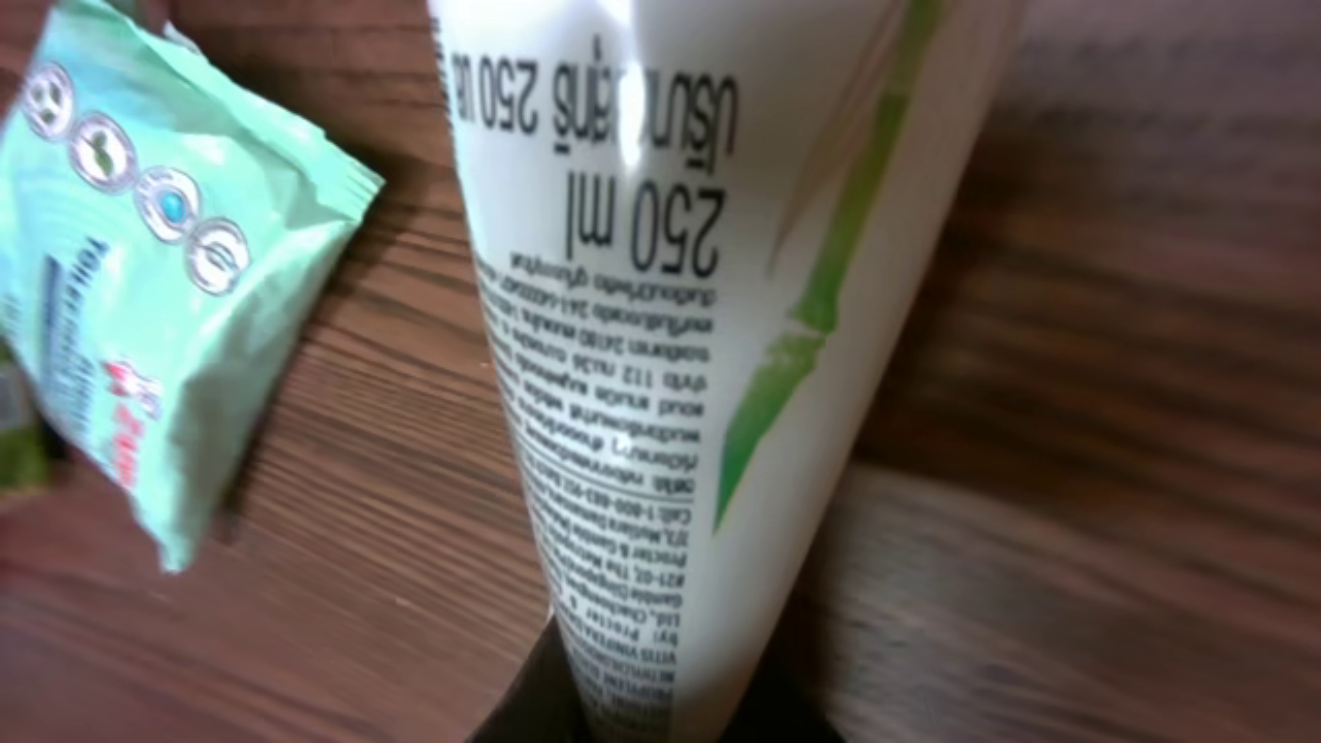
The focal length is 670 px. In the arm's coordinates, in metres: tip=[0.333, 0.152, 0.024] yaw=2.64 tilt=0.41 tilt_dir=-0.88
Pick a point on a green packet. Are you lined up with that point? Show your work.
Green packet: at (186, 199)
Spot straight below the gripper: (722, 511)
Gap right in the picture: about -0.101 m
Gap up in the picture: about 0.055 m
Picture right, in the arm's axes = (cos(yaw), sin(yaw)) = (cos(2.64), sin(2.64)) = (-0.877, 0.481)
Picture up, in the arm's axes = (-sin(yaw), cos(yaw)) = (-0.481, -0.877)
Move = gap right * picture right + gap up * picture up = -0.101 * (-0.877, 0.481) + 0.055 * (-0.481, -0.877) = (0.062, -0.097) m
Target = tip + move = (0.333, 0.152) + (0.062, -0.097) = (0.395, 0.055) m
Length of the move = sqrt(0.062^2 + (-0.097)^2) = 0.115 m
Lined up (within 0.02 m)? 0.115 >= 0.02, so no
